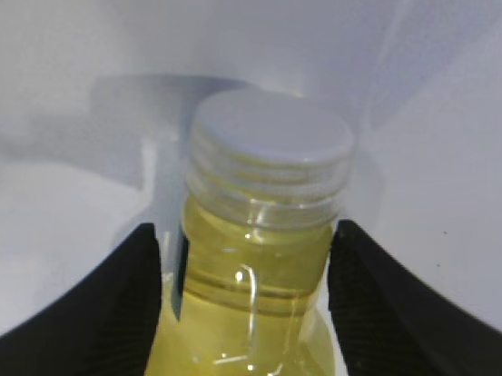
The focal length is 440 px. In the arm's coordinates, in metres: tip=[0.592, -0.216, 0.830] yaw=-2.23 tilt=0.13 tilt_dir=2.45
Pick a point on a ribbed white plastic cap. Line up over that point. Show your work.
Ribbed white plastic cap: at (270, 153)
Spot straight below the gripper: (242, 234)
Error right in the image: about 0.009 m
Error up in the image: about 0.008 m
Image right, in the arm's axes = (cos(yaw), sin(yaw)) = (cos(-2.23), sin(-2.23)) = (-0.612, -0.790)
Image up, in the arm's axes = (-sin(yaw), cos(yaw)) = (0.790, -0.612)
Move = error right * image right + error up * image up = 0.009 * (-0.612, -0.790) + 0.008 * (0.790, -0.612) = (0.001, -0.012) m
Goal = tip + move = (0.592, -0.216) + (0.001, -0.012) = (0.593, -0.228) m
Distance to move = sqrt(0.001^2 + (-0.012)^2) = 0.012 m
Lined up already (within 0.02 m)? 0.012 < 0.02, so yes
